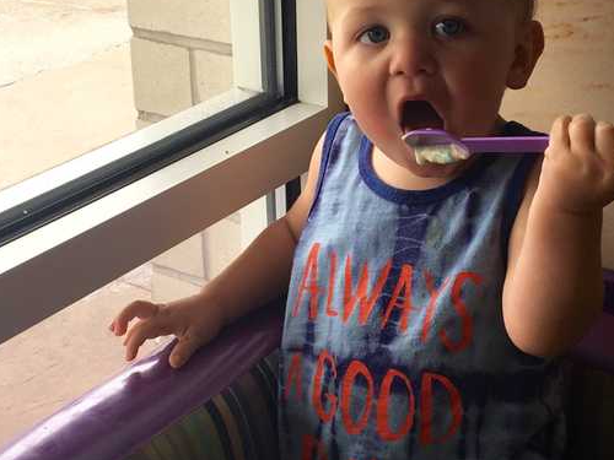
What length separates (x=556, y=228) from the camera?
0.77m

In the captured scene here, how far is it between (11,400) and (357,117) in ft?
2.90

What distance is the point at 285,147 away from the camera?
4.02 ft

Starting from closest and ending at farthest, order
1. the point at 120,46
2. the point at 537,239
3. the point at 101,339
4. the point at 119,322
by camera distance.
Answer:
the point at 537,239, the point at 119,322, the point at 120,46, the point at 101,339

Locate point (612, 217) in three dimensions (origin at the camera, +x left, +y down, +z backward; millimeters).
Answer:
(-319, -13, -1111)

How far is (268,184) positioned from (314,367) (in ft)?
0.98

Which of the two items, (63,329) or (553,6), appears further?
(63,329)

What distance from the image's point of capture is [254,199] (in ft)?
3.94

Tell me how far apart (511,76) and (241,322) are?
35cm

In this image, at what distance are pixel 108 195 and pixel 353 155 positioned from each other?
0.83ft

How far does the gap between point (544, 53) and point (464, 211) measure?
0.26 m

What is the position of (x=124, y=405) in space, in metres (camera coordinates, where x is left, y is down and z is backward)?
(0.15, 0.15, -0.90)

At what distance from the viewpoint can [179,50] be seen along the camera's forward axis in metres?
1.38

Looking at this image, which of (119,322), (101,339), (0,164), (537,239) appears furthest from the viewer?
(101,339)

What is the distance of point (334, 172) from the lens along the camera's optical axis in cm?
103

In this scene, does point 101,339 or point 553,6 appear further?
point 101,339

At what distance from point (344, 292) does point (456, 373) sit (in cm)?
13

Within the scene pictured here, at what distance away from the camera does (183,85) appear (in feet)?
4.58

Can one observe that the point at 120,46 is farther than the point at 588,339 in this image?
Yes

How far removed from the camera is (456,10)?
0.84 m

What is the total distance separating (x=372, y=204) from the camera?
38.2 inches

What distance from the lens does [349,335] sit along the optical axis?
0.96 m

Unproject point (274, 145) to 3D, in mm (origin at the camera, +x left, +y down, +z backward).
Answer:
(37, -97, -1206)
